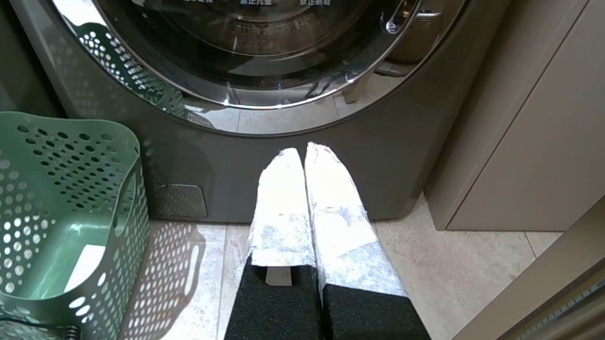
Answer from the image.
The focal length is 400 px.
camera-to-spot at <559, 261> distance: 38 centimeters
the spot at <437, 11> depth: 52 centimeters
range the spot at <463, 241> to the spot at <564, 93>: 40 centimeters
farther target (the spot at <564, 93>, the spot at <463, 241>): the spot at <463, 241>
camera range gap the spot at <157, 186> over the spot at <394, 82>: 18 centimeters
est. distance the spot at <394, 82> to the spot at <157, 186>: 48 centimeters
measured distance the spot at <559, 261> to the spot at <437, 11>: 32 centimeters
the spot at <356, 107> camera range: 63 centimeters
